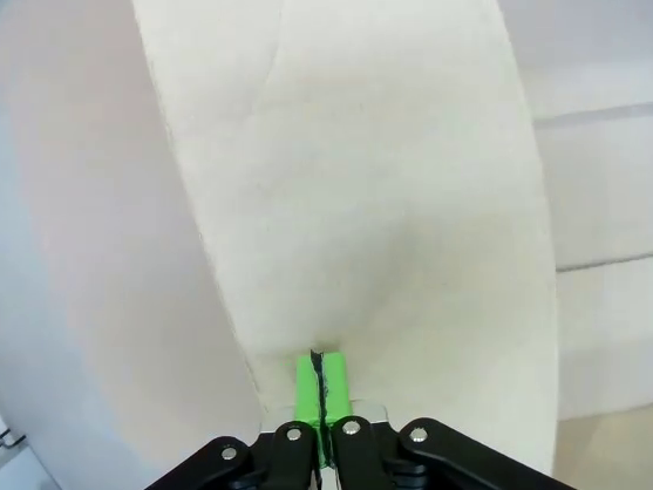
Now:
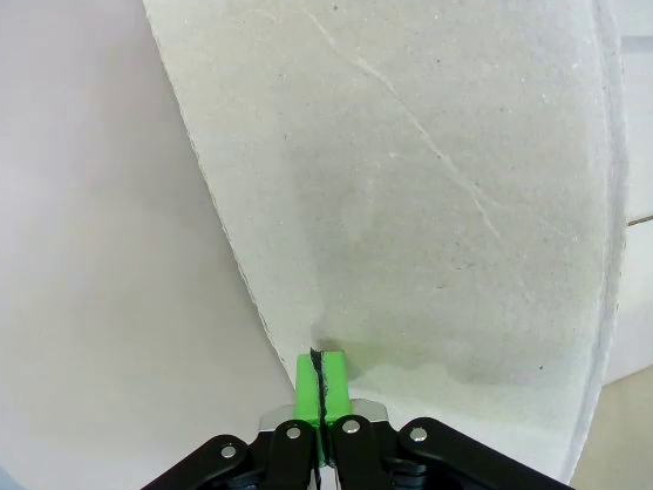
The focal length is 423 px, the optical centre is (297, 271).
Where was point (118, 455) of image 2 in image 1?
[223, 415]
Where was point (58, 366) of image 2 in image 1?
[196, 329]
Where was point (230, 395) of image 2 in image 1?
hidden
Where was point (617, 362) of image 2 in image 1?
[640, 391]
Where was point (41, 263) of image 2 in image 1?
[204, 248]
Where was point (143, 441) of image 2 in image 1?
[247, 403]
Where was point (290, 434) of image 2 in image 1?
on the gripper
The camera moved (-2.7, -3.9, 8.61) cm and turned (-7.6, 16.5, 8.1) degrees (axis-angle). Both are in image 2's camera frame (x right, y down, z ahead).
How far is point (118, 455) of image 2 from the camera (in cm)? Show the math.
Same point in image 1: (223, 415)
Lens distortion: too large to triangulate
Depth ~ 29.8 cm
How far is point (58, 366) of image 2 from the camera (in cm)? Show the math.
Same point in image 1: (196, 329)
Lens distortion: too large to triangulate
Depth ~ 25.3 cm
